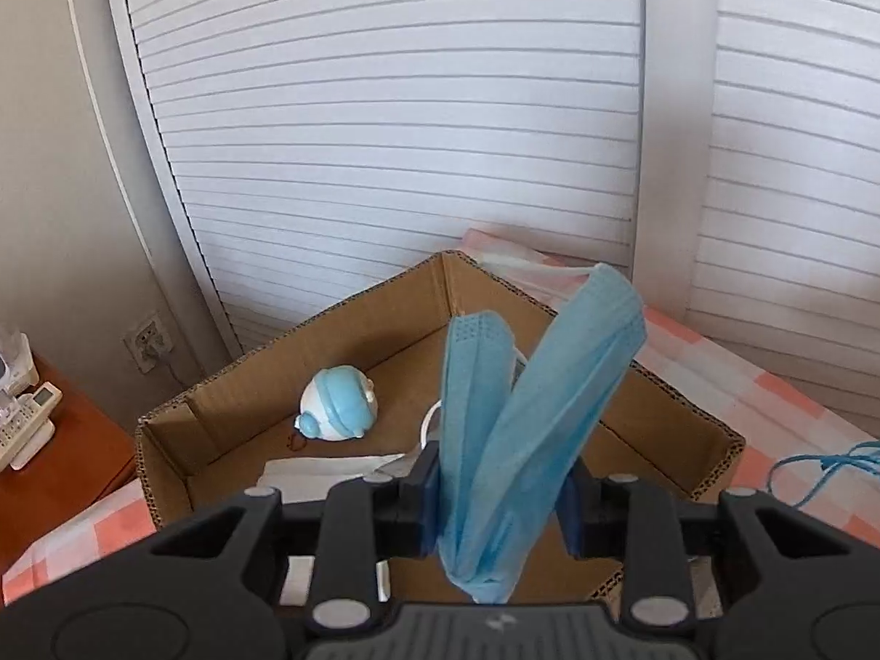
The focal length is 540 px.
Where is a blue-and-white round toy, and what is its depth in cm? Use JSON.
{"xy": [338, 403], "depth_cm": 30.1}
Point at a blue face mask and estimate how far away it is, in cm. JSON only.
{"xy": [512, 446], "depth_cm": 11.2}
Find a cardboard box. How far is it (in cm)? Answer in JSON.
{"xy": [206, 446], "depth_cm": 30.5}
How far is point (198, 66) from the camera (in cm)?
55.0
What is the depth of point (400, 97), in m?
0.473
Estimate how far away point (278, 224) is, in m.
0.666
